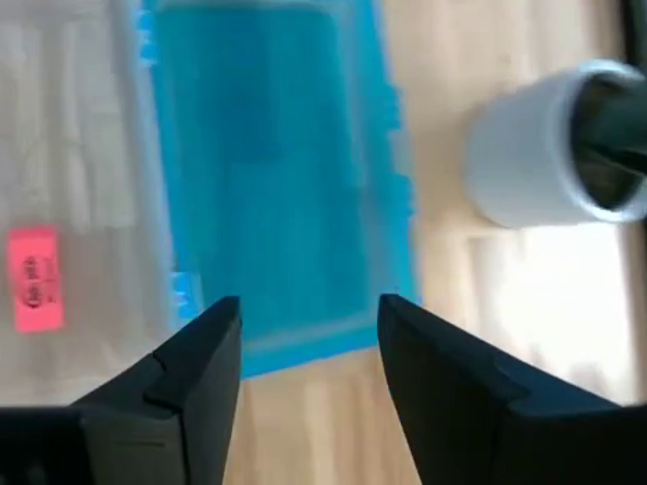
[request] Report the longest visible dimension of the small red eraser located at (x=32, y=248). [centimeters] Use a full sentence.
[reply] The object referred to as the small red eraser located at (x=32, y=248) is roughly 5.0 cm long.
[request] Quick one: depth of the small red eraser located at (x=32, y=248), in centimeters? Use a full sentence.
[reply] The small red eraser located at (x=32, y=248) appears at a camera distance of 21.5 cm.
